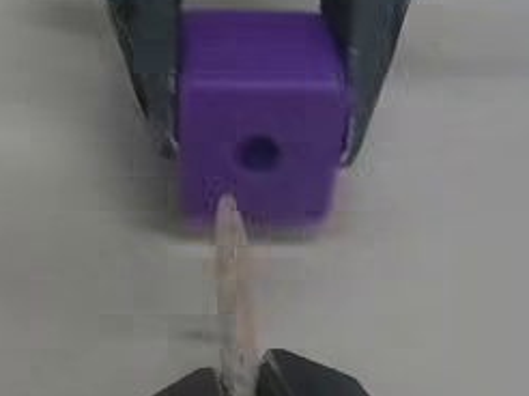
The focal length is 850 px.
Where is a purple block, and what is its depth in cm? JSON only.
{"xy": [261, 87], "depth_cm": 14.2}
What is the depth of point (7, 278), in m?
0.154
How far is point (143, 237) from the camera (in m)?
0.162
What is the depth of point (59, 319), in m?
0.148
